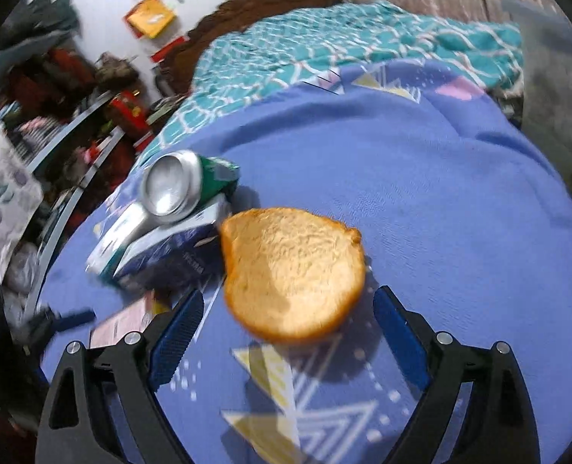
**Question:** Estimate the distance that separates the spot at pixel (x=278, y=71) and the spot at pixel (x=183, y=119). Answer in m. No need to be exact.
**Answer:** 0.36 meters.

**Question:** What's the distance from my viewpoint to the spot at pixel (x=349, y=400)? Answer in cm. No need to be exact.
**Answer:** 10 centimeters.

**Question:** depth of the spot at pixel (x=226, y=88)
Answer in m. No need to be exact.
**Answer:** 0.78 meters.

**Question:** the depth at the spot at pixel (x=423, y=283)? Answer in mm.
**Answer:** 123 millimeters.

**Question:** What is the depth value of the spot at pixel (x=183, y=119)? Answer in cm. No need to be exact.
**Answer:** 69 centimeters.

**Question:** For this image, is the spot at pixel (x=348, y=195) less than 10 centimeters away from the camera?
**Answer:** No.

